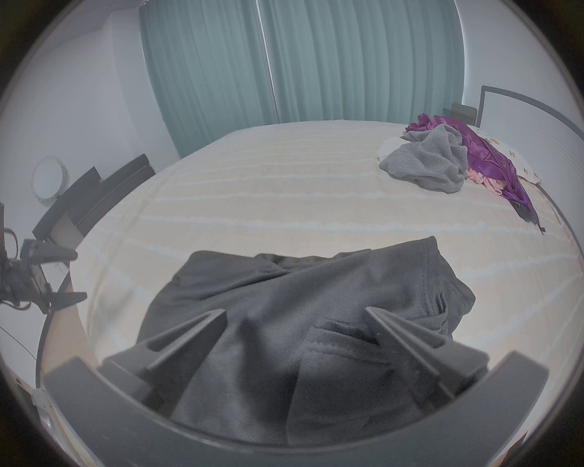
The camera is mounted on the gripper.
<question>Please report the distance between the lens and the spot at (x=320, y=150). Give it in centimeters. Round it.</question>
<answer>about 43cm</answer>
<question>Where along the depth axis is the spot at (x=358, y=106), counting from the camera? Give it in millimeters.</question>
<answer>about 1052mm</answer>
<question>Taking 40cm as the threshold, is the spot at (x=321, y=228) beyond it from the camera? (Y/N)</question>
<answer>N</answer>
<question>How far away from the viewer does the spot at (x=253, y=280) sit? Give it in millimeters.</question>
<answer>about 134mm</answer>
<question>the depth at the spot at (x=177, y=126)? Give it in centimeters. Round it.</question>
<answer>about 155cm</answer>
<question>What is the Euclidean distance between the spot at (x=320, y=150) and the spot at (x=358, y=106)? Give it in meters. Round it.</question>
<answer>about 1.15m</answer>
